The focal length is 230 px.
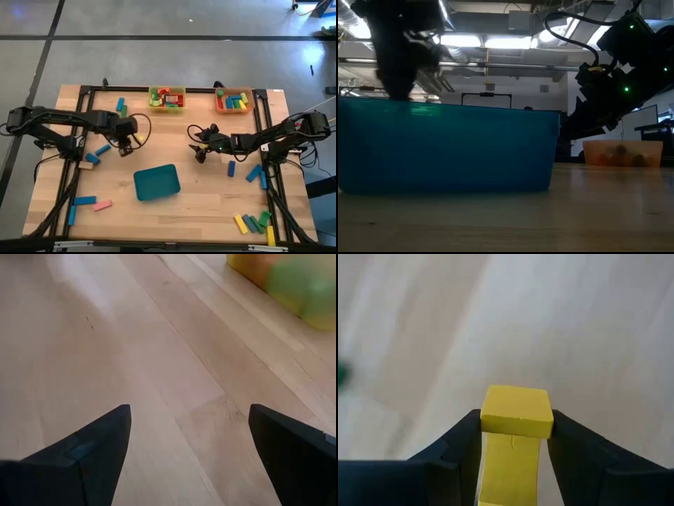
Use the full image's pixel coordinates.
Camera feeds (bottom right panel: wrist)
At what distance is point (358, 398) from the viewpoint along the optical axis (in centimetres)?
19.1

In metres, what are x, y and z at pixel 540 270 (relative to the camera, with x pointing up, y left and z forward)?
(0.090, -0.027, 0.189)

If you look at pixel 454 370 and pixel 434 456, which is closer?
pixel 434 456

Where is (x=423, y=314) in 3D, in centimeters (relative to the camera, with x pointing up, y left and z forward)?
(5.6, 7.1, 18.9)

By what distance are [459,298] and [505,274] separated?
4.3 centimetres

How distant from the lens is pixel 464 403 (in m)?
0.193

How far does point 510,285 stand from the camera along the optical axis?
0.189 meters

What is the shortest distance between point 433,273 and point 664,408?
22.3 centimetres

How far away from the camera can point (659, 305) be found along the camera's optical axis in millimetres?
192

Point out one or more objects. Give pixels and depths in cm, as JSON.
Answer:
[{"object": "yellow block", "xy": [516, 432], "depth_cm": 9.4}]

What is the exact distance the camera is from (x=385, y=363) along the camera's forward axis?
19.0 cm

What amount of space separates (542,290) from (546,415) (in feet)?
0.428

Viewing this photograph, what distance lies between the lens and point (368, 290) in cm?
18.7

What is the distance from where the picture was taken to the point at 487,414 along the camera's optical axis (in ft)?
0.302

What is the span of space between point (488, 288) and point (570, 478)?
16.1cm

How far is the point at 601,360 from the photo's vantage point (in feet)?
0.635

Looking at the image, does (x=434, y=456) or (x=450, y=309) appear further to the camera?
(x=450, y=309)
